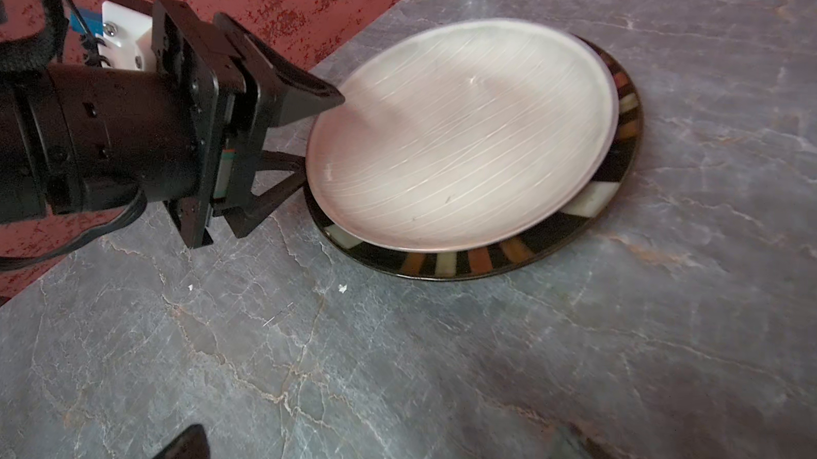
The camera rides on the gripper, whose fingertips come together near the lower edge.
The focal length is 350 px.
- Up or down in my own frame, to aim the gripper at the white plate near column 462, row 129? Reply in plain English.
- In the tool frame, pointing straight at the white plate near column 462, row 129 requires the gripper to move up.
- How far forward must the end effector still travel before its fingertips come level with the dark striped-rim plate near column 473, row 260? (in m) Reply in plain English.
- The gripper's remaining advance to be level with the dark striped-rim plate near column 473, row 260 is 0.105 meters.
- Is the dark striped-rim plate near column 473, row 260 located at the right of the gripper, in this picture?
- Yep
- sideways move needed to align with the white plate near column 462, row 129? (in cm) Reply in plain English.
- The left/right gap between the gripper fingers and the white plate near column 462, row 129 measures 6.8 centimeters to the right.
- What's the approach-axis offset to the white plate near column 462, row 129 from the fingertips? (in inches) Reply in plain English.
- For the fingertips to be even with the white plate near column 462, row 129, the arm must advance 7.8 inches.
